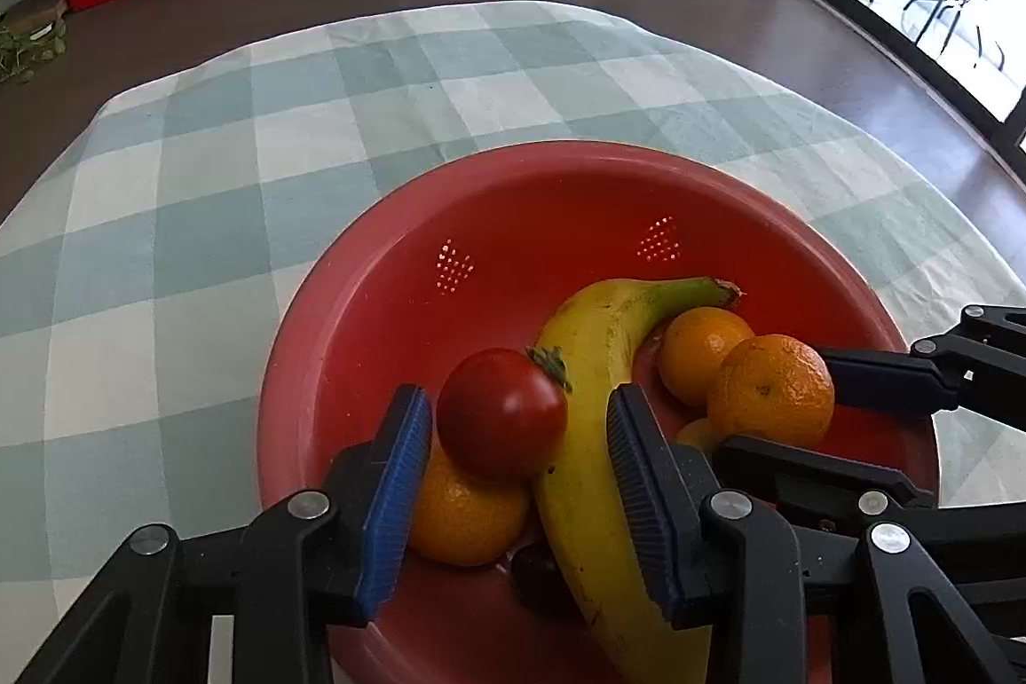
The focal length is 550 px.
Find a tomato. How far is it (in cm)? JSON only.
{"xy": [501, 412], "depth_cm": 11.4}
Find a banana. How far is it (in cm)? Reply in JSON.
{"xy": [601, 327], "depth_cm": 16.7}
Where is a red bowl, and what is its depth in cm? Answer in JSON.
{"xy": [462, 259], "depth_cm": 18.2}
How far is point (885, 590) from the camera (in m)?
0.053
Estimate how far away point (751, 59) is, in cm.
143.7
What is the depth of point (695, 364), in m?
0.174
